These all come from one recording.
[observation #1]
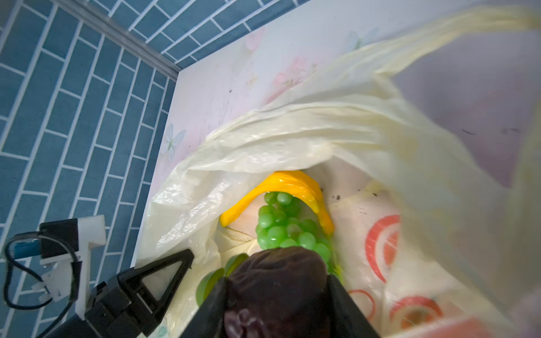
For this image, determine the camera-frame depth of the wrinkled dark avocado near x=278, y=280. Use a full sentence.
The scene depth at the wrinkled dark avocado near x=278, y=280 is 7.5 centimeters.
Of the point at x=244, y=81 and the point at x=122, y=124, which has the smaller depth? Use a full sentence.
The nearer to the camera, of the point at x=244, y=81 and the point at x=122, y=124, is the point at x=244, y=81.
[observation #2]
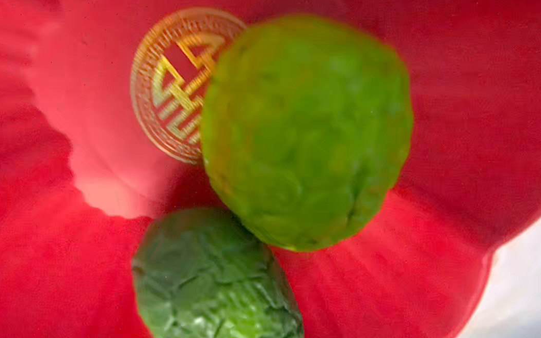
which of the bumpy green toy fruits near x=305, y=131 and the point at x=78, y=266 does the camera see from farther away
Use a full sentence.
Of the bumpy green toy fruits near x=305, y=131 and the point at x=78, y=266, the more distant from the viewpoint is the point at x=78, y=266.
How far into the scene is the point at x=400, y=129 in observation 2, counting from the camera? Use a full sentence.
The scene depth at the point at x=400, y=129 in observation 2 is 10.8 centimeters.
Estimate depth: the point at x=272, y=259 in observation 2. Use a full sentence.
Measured from the camera, the point at x=272, y=259 in observation 2 is 12.4 centimeters away.
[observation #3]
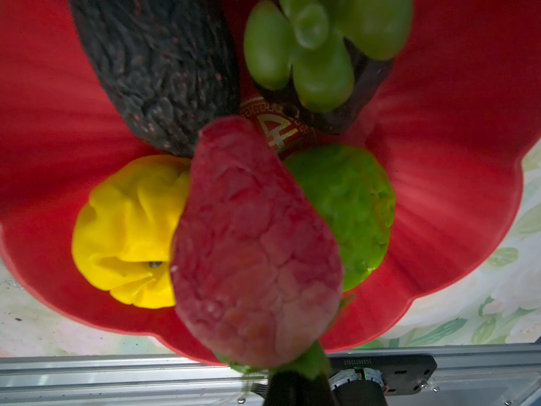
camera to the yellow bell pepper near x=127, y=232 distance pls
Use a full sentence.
The estimated depth of the yellow bell pepper near x=127, y=232 from the camera is 9.3 centimeters.
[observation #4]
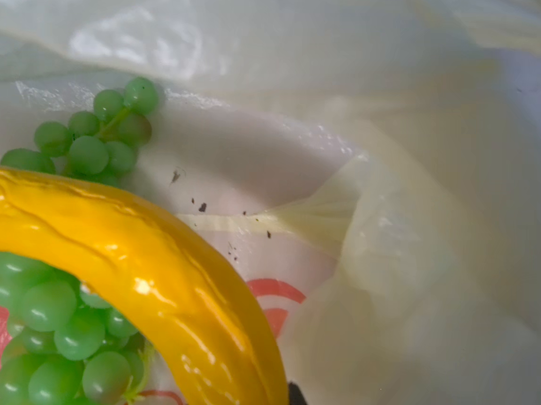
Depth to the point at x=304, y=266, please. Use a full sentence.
The camera sees the point at x=304, y=266 at a depth of 17.8 centimeters.
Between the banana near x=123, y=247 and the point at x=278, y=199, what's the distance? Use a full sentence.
The point at x=278, y=199 lies at a distance from the banana near x=123, y=247 of about 11.9 centimeters.
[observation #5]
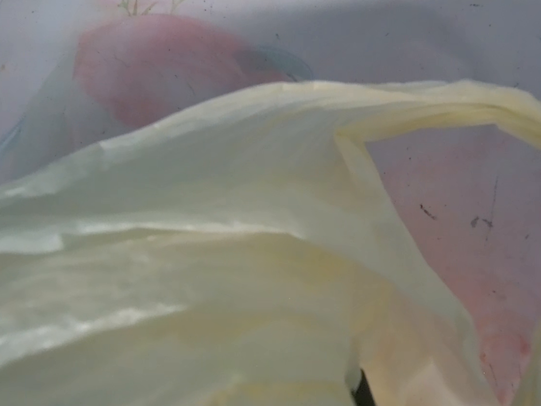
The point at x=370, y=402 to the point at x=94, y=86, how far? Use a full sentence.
The real-world distance between the point at x=370, y=402 and the point at x=94, y=86 is approximately 26.7 centimeters.
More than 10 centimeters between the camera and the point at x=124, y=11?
yes
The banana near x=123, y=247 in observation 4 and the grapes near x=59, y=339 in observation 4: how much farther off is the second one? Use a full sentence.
The depth gap between the banana near x=123, y=247 in observation 4 and the farther grapes near x=59, y=339 in observation 4 is 4.7 centimeters.
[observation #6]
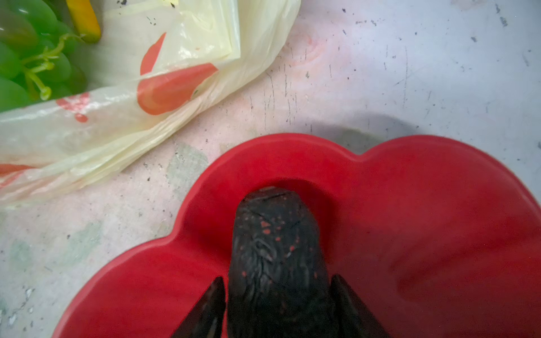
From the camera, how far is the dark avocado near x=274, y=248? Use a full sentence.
Along the camera's viewing axis, the dark avocado near x=274, y=248 is 7.1 centimeters out.
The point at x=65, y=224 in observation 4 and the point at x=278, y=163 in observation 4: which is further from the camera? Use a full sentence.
Of the point at x=65, y=224 in observation 4 and the point at x=278, y=163 in observation 4, the one farther from the camera is the point at x=278, y=163 in observation 4.
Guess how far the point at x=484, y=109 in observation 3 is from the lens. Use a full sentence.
The distance between the lens and the point at x=484, y=109 in observation 3 is 9.6 centimeters.
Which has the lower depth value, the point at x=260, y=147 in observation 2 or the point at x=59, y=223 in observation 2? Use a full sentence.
Between the point at x=260, y=147 in observation 2 and the point at x=59, y=223 in observation 2, the one more in the foreground is the point at x=260, y=147 in observation 2.
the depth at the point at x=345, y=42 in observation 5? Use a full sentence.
The distance between the lens and the point at x=345, y=42 in observation 5 is 17.8 centimeters.
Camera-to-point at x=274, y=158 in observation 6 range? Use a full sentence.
The z-distance from the camera to the point at x=274, y=158 in observation 6 is 9.0 centimeters.
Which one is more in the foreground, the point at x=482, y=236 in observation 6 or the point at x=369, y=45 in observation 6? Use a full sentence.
Weighing the point at x=482, y=236 in observation 6 against the point at x=369, y=45 in observation 6 for camera distance, the nearer is the point at x=482, y=236 in observation 6.
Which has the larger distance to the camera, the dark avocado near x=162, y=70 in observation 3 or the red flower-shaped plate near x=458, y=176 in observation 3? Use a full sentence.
Measured from the camera, the farther of the dark avocado near x=162, y=70 in observation 3 and the red flower-shaped plate near x=458, y=176 in observation 3 is the red flower-shaped plate.
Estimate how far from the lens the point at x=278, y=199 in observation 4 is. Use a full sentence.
Seen from the camera, the point at x=278, y=199 in observation 4 lies at a depth of 18.3 centimeters.
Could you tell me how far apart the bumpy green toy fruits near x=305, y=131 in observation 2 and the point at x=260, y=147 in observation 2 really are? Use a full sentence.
Taking depth into account, the bumpy green toy fruits near x=305, y=131 in observation 2 and the point at x=260, y=147 in observation 2 are 1.3 centimeters apart.
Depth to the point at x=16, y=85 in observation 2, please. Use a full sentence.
The point at x=16, y=85 in observation 2 has a depth from the camera of 12.0 centimeters.
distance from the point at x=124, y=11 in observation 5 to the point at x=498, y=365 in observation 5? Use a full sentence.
From the point at x=124, y=11 in observation 5 to the point at x=498, y=365 in observation 5 it is 31.0 centimeters.
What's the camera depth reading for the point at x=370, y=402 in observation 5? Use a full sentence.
In camera coordinates, the point at x=370, y=402 in observation 5 has a depth of 7.6 centimeters.
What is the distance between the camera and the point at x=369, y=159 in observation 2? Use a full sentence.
From where the picture was taken, the point at x=369, y=159 in observation 2 is about 10.3 centimeters away.
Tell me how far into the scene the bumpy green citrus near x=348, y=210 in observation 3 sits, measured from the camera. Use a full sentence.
The bumpy green citrus near x=348, y=210 in observation 3 is at a depth of 9.6 centimeters.
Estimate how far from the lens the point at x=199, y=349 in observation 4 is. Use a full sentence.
The camera's distance to the point at x=199, y=349 in observation 4 comes out to 6.9 centimeters.
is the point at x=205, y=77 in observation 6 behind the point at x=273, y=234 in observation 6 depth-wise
yes
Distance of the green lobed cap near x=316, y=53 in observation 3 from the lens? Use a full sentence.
The green lobed cap near x=316, y=53 in observation 3 sits 6.7 centimeters from the camera.
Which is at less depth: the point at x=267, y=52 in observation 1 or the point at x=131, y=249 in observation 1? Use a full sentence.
Comparing the point at x=267, y=52 in observation 1 with the point at x=131, y=249 in observation 1, the nearer to the camera is the point at x=267, y=52 in observation 1.
